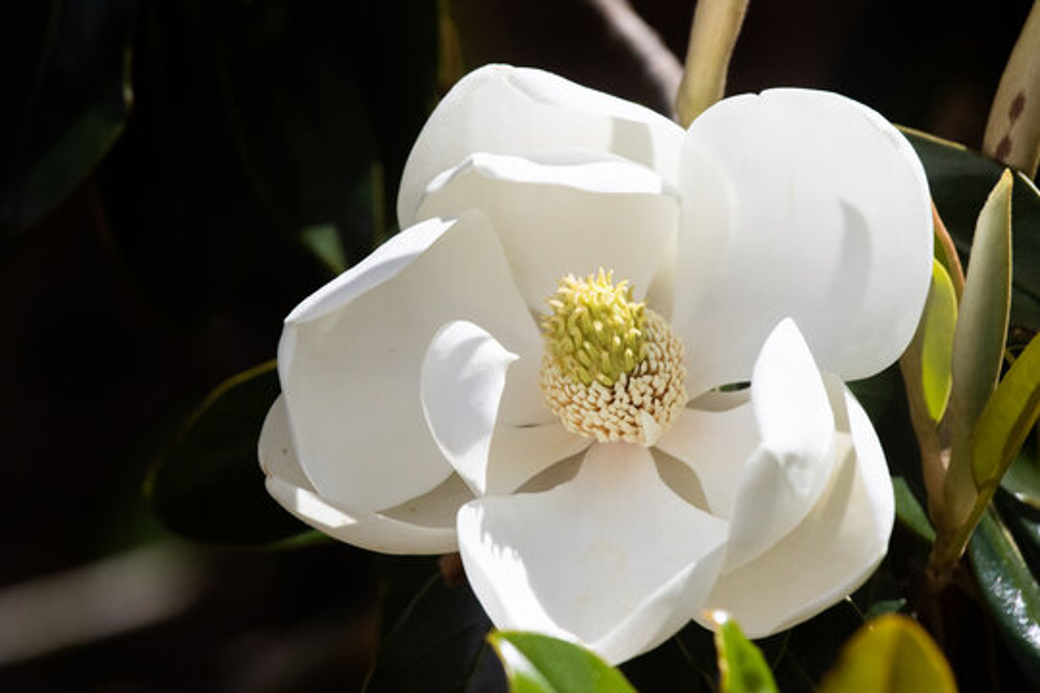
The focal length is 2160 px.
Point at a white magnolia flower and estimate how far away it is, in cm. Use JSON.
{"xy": [619, 360], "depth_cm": 64.0}
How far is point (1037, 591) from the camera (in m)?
0.623
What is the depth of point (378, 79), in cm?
82.5
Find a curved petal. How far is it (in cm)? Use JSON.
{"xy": [800, 235], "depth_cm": 60.2}
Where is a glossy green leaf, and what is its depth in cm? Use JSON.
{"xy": [977, 341], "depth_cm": 57.3}
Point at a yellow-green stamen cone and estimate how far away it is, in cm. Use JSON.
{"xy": [611, 362], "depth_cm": 64.0}
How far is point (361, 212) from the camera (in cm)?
80.6
